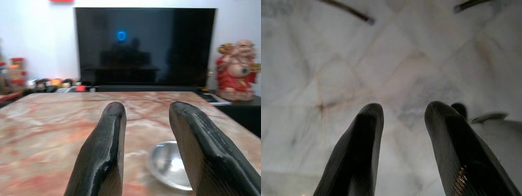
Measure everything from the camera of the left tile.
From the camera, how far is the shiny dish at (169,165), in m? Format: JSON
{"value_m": 0.33}
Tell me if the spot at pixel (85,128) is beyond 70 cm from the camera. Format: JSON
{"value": false}
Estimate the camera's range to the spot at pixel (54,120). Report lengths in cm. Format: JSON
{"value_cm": 56}
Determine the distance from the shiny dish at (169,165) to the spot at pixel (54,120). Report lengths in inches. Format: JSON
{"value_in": 16}
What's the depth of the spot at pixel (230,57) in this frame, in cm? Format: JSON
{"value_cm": 126}
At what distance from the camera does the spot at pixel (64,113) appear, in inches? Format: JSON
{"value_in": 24}
